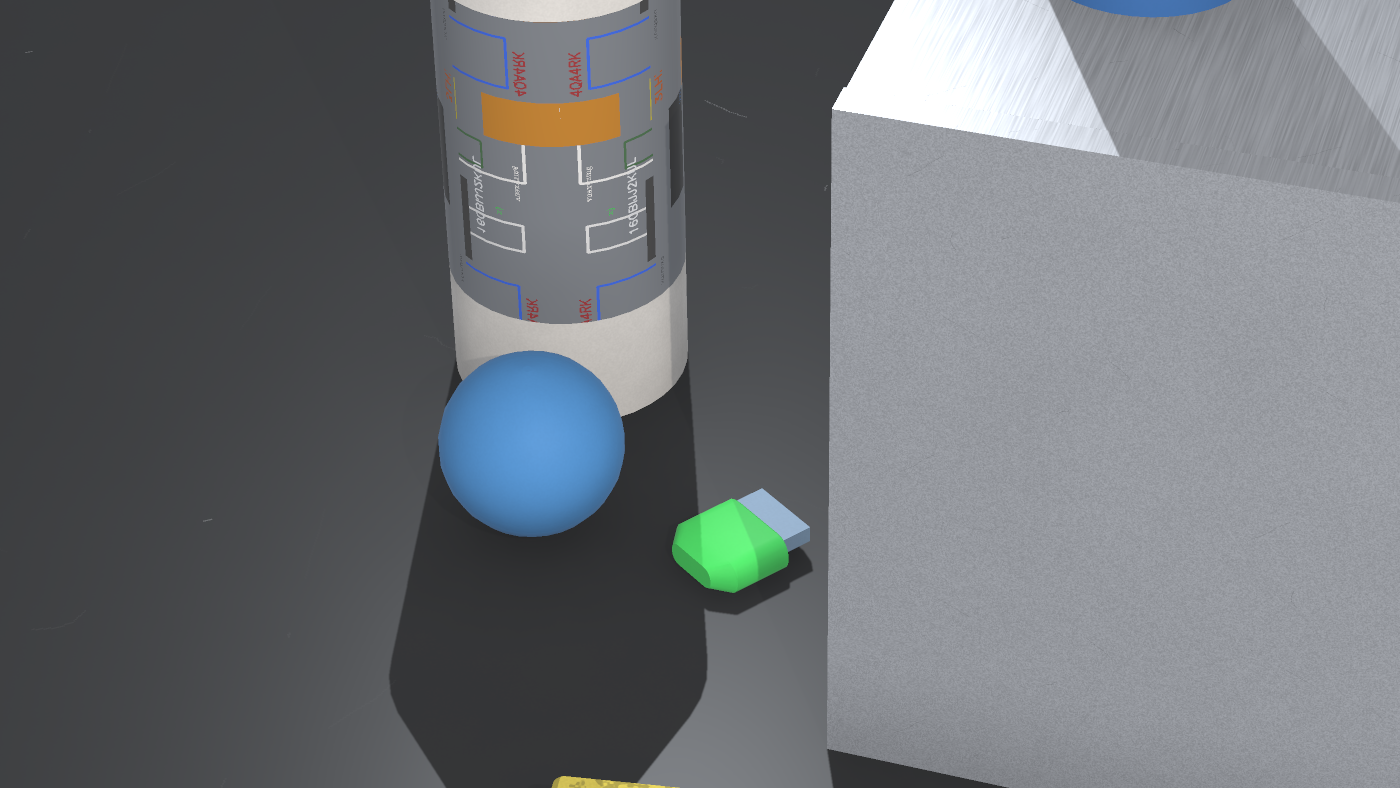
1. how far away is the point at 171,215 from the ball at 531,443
23.6cm
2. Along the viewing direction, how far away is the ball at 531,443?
105.4cm
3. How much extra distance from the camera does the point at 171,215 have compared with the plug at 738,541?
16.4cm
